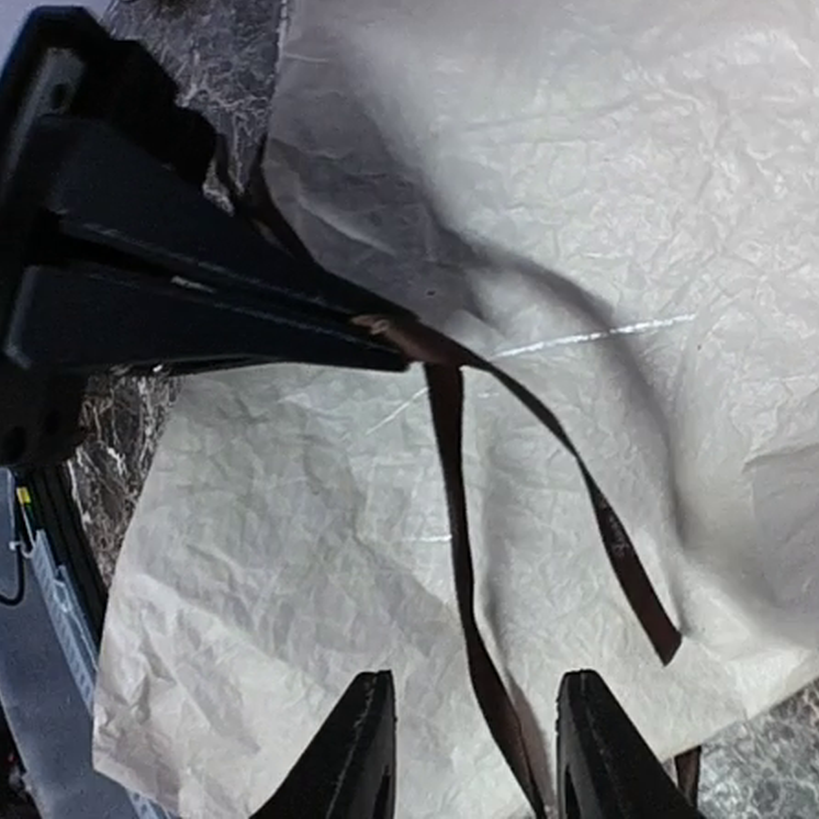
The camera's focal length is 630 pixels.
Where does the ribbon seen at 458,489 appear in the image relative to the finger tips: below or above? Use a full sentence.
The ribbon seen at 458,489 appears above the finger tips in the image.
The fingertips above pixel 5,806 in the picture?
Yes.
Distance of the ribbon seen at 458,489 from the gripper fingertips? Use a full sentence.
The ribbon seen at 458,489 sits 5.7 centimeters from the gripper's fingertips.
